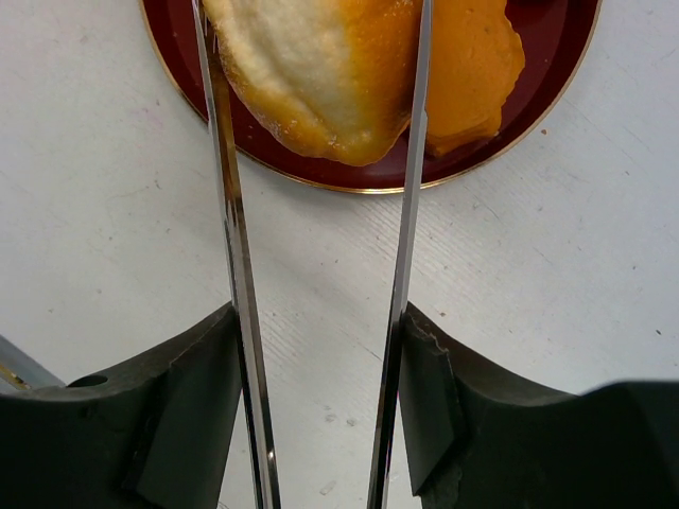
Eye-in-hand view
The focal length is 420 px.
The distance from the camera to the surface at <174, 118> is 291 mm.
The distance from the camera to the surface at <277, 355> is 300 mm.
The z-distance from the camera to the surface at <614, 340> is 303 mm.
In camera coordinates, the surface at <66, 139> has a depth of 290 mm.
